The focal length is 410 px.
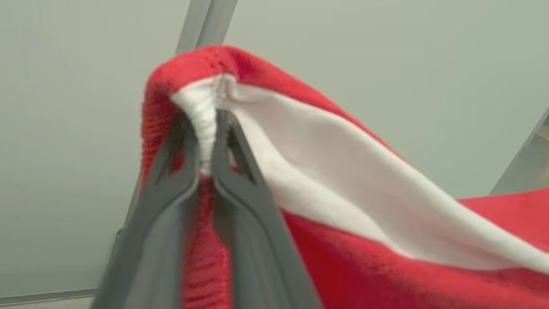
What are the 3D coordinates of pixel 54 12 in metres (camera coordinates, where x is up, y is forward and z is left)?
(0.181, 0.461, 0.278)

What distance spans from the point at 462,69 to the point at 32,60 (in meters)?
0.877

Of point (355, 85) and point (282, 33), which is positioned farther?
point (355, 85)

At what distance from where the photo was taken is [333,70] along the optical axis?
2.543ft

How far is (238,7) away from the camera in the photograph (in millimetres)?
606

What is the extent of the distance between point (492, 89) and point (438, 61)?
0.235 meters

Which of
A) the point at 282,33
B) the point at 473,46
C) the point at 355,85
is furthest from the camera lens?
the point at 473,46

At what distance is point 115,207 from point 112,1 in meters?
0.361

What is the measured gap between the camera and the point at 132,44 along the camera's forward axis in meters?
0.541

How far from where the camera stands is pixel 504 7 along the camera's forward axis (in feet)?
3.036

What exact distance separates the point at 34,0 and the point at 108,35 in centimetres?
10.7

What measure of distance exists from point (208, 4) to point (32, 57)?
0.853ft

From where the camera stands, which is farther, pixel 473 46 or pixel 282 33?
pixel 473 46

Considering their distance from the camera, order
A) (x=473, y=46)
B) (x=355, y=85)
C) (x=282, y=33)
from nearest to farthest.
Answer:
(x=282, y=33) < (x=355, y=85) < (x=473, y=46)

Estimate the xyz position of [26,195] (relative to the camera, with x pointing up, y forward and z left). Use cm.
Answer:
(-7.0, 58.5, 38.4)

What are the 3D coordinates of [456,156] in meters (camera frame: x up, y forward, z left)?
(0.001, 1.144, -0.452)

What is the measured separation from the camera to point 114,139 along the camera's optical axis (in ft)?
2.009

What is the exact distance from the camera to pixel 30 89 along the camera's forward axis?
1.637 feet

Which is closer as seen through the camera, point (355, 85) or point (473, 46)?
point (355, 85)

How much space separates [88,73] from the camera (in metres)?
0.531

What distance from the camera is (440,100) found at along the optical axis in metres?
0.987

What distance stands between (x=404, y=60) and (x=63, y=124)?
0.655 m

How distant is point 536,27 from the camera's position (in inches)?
40.14
